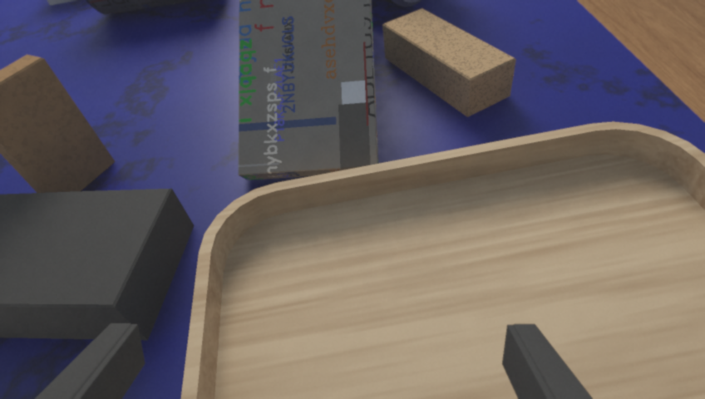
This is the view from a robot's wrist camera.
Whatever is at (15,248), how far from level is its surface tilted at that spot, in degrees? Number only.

0

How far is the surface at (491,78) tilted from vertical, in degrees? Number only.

0

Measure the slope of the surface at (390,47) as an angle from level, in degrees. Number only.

90

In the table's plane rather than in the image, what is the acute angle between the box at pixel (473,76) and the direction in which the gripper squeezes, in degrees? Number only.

60

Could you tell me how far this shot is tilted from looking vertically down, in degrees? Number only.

43

